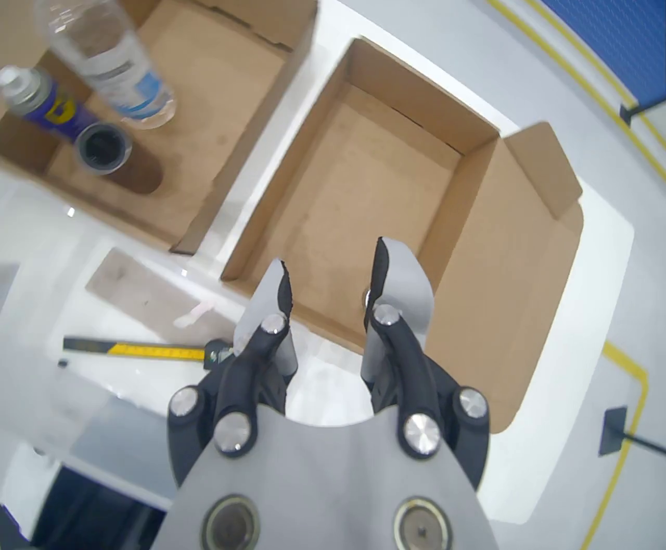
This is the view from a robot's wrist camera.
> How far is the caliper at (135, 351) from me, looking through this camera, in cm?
about 27.0 centimeters
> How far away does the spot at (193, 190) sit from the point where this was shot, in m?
about 0.294 meters
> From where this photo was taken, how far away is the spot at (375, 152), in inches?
about 13.3 inches
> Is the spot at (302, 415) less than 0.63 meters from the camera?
yes
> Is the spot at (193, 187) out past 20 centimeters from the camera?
yes
